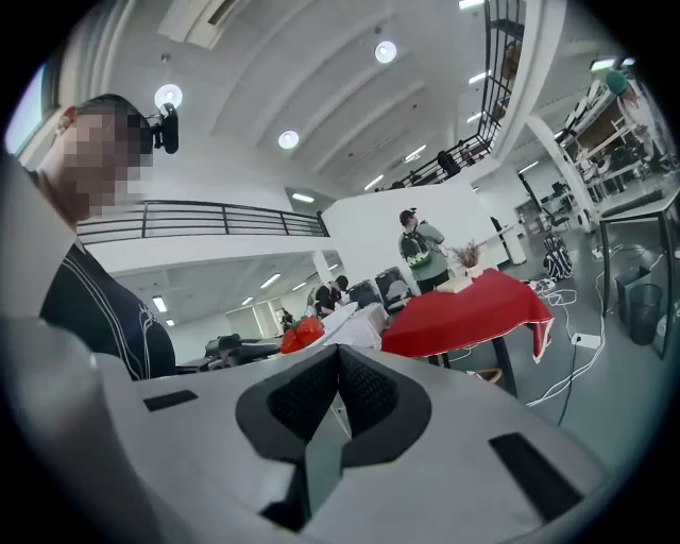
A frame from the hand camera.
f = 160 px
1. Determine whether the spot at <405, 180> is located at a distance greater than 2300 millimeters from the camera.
Yes
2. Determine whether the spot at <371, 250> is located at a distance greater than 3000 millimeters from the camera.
Yes
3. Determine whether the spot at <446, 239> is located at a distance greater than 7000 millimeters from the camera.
No
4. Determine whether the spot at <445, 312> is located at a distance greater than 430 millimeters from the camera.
Yes
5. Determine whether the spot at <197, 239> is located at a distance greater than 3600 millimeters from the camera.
No
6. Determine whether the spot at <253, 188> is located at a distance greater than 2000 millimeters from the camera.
Yes
